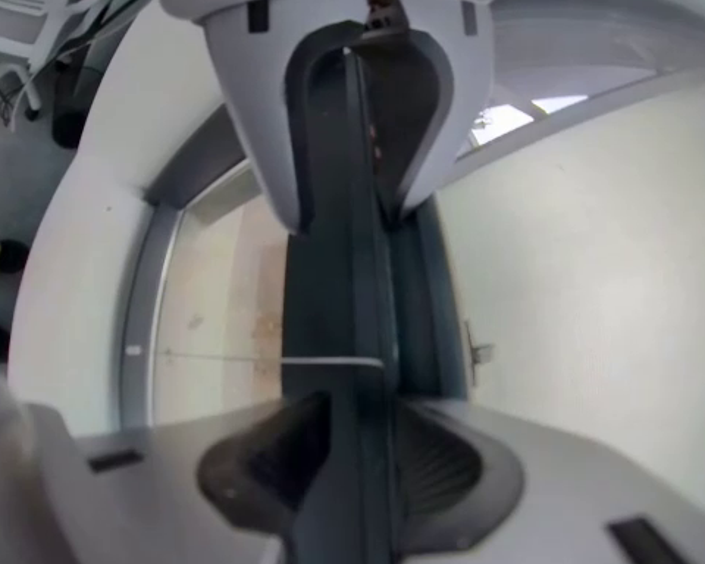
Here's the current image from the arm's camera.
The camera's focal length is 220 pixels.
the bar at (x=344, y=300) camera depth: 13.6 cm
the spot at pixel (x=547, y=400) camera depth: 25.8 cm
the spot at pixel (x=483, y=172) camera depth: 42.0 cm
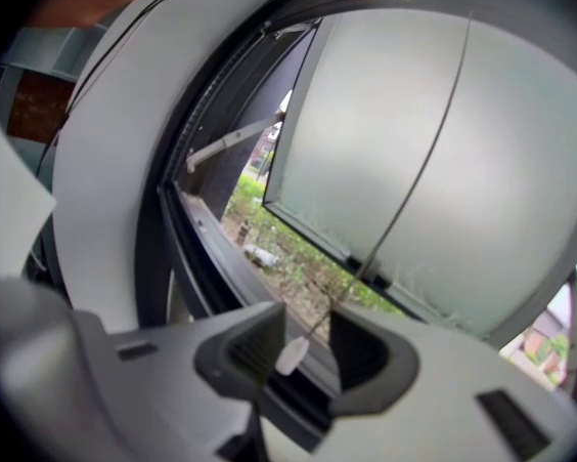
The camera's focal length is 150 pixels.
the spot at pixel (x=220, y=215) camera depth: 56.8 cm
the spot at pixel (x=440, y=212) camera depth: 22.0 cm
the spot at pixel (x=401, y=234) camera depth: 28.3 cm
